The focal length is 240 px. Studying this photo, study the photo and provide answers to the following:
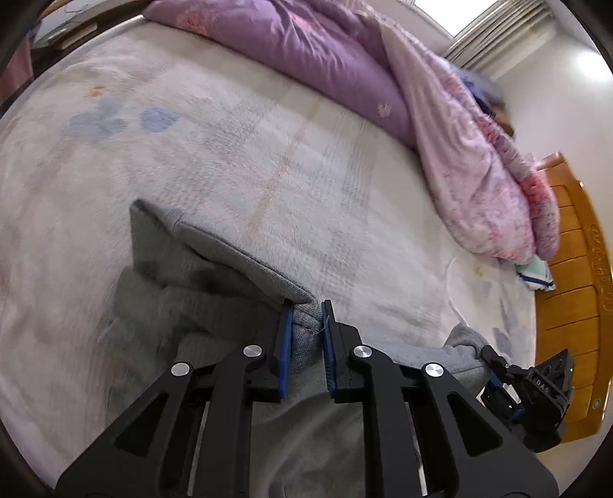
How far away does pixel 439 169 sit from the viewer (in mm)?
463

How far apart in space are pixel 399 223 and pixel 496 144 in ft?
2.016

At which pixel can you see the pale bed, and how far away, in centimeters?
[229,145], 27.9 centimeters

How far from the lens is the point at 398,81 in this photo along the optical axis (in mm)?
436

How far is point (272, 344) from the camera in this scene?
8.3cm

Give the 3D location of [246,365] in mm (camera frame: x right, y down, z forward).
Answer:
(-20, 39, 68)

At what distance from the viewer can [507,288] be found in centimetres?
60.6

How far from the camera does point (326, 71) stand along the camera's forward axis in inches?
14.79

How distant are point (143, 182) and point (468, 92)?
3.512ft

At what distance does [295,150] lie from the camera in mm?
329

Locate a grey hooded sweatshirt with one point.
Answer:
(199, 290)

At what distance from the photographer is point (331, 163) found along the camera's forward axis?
0.355 m

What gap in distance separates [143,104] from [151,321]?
0.299 meters

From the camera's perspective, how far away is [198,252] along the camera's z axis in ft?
0.439

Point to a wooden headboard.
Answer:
(575,276)

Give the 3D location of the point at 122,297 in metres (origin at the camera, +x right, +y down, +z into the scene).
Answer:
(-0.171, 0.046, 0.164)

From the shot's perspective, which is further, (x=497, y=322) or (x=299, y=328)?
(x=497, y=322)

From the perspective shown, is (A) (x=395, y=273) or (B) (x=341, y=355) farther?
(A) (x=395, y=273)

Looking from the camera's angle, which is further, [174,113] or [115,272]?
[174,113]

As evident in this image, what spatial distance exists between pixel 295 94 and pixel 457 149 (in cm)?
39.8
